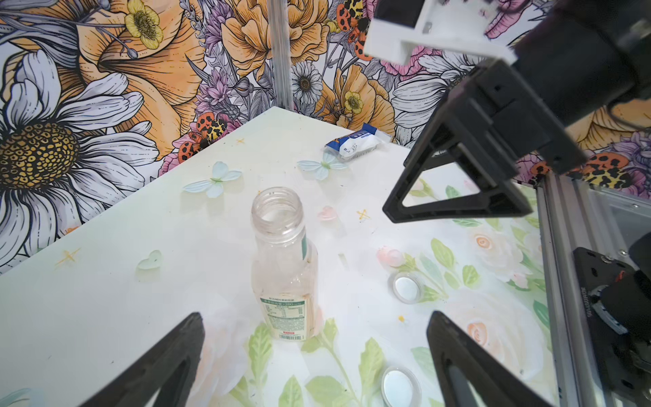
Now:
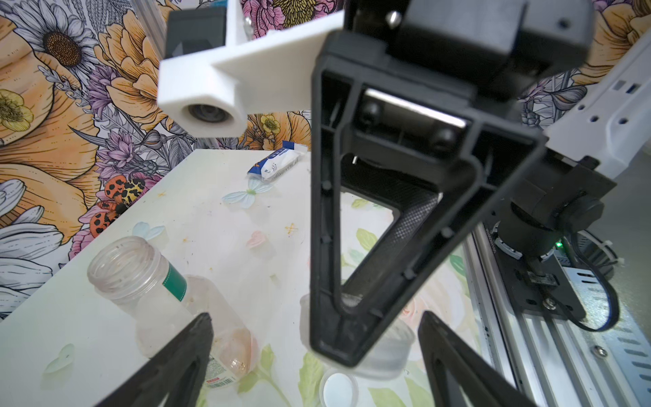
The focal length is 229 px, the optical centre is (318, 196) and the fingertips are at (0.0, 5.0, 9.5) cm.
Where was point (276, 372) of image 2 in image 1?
[338, 346]
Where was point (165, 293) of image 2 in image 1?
[298, 250]
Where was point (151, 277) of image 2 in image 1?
[298, 233]
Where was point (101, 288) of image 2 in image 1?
[260, 228]
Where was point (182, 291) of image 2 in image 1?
[306, 251]
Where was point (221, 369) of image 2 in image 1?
[302, 327]
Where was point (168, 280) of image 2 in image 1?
[303, 238]
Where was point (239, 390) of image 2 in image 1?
[302, 348]
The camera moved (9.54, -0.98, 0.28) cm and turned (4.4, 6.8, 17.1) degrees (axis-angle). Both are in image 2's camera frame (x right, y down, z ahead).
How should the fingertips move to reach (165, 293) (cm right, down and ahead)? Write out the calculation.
Match in image 1: (298, 250)
Lens distortion: small
Corrected for the turn = (298, 250) rotated by (-4.4, -6.8, -17.1) degrees = (290, 277)
Shift in x = 290 - 165 = 125 px
Pixels from centre = 290 - 318 = -28 px
Depth = (focal length * move right - pixels from centre * move ahead) / shift = (229 * 9.54 - (-28) * 0.28) / 125 = (2184.66 - (-7.84)) / 125 = 2192.5 / 125 = 17.5 cm
Right of the camera ≈ -11.7 cm
Down from the camera ≈ 7.0 cm
Offset = (right, down, depth) - fingertips = (-11.7, 7.0, 17.5) - (0.0, 5.0, 9.5) = (-11.7, 2.0, 8.0) cm
Between the fingers? no
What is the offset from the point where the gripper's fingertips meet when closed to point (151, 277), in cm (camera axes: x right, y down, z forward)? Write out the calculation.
Match in image 1: (298, 233)
Lens distortion: small
Corrected for the turn = (298, 233) rotated by (-4.4, -6.8, -17.1) degrees = (285, 260)
Shift in x = 285 - 151 = 134 px
Pixels from centre = 285 - 318 = -33 px
Depth = (focal length * move right - pixels from centre * move ahead) / shift = (229 * 9.54 - (-33) * 0.28) / 134 = (2184.66 - (-9.24)) / 134 = 2193.9 / 134 = 16.4 cm
Right of the camera ≈ -12.1 cm
Down from the camera ≈ 5.4 cm
Offset = (right, down, depth) - fingertips = (-12.1, 5.4, 16.4) - (0.0, 5.0, 9.5) = (-12.1, 0.4, 6.9) cm
Between the fingers? no
